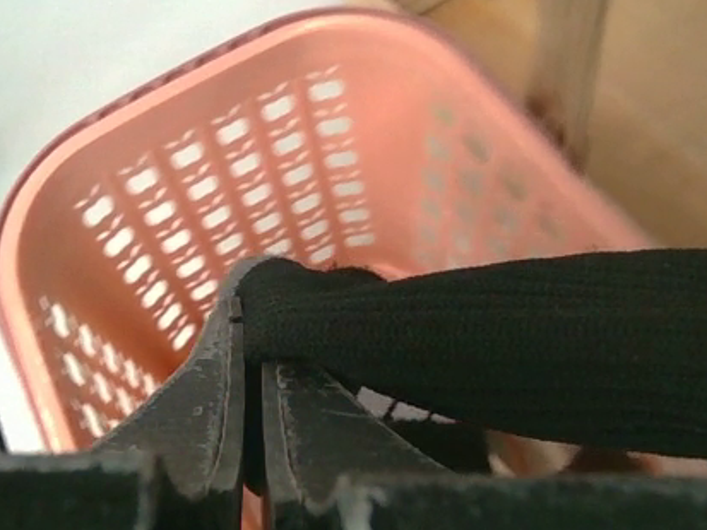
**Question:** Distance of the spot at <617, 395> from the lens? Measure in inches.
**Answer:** roughly 4.2 in

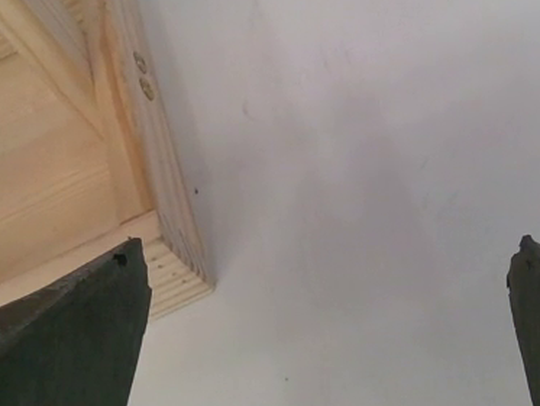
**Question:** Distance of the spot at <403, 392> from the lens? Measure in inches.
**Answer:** roughly 9.2 in

